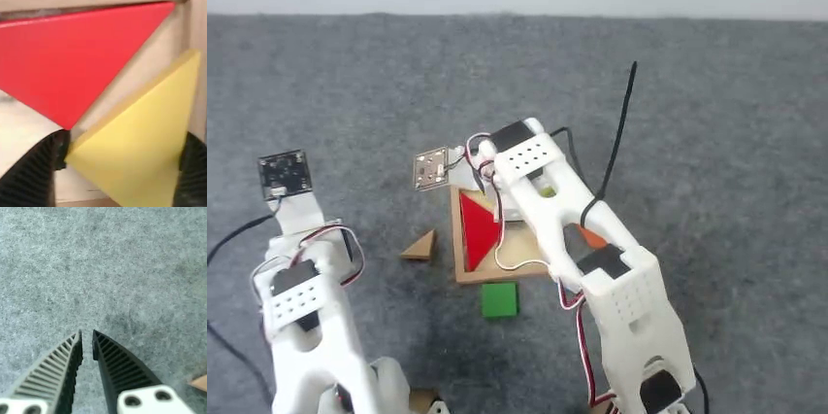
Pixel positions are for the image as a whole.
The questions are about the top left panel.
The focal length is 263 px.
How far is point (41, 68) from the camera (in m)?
0.106
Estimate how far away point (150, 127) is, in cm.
10.7
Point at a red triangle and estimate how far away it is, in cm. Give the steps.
Pixel: (47, 54)
Opposite edges: (45, 17), (58, 124)
Size in pixels = √((58 − 45)² + (124 − 17)²) = 108 px
Actual size ≈ 4.5 cm
Depth = focal length × actual size ÷ size in pixels = 263 × 4.5 ÷ 108 = 11.0 cm
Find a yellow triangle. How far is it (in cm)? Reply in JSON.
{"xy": [142, 159], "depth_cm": 11.3}
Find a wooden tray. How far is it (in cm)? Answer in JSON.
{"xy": [204, 13], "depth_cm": 10.2}
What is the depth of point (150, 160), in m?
0.113
